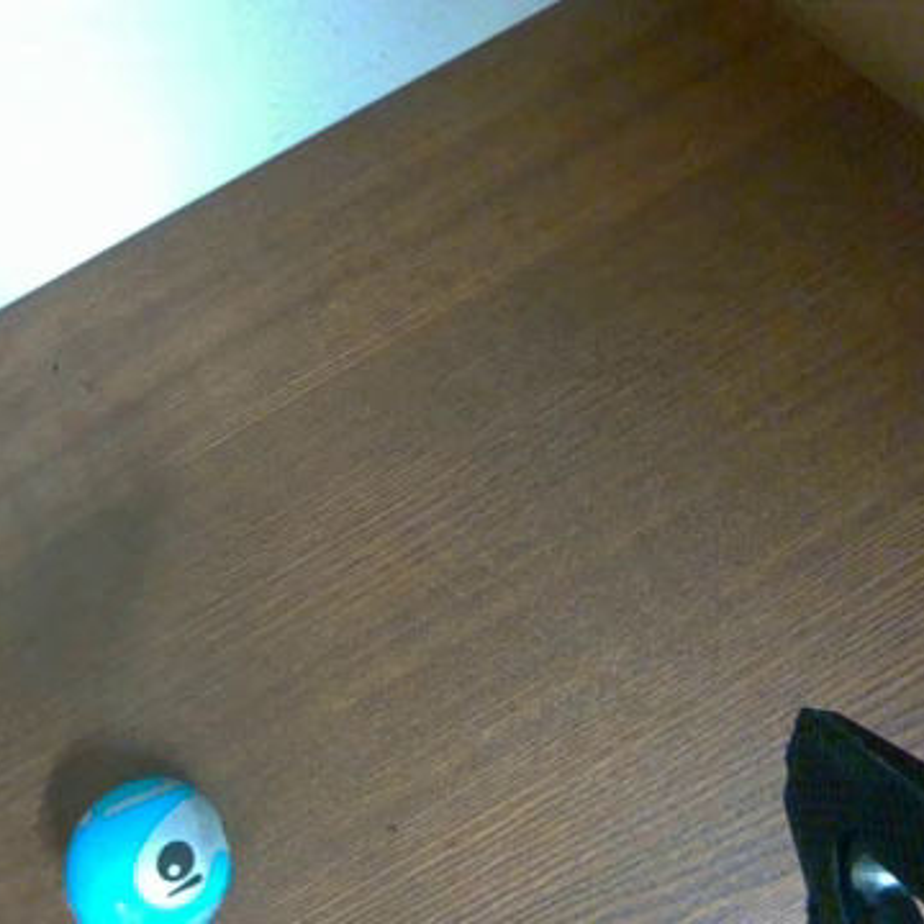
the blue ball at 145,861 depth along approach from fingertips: 12.7 centimetres
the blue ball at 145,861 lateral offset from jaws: left: 6.7 centimetres
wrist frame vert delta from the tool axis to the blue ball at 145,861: down: 17.0 centimetres
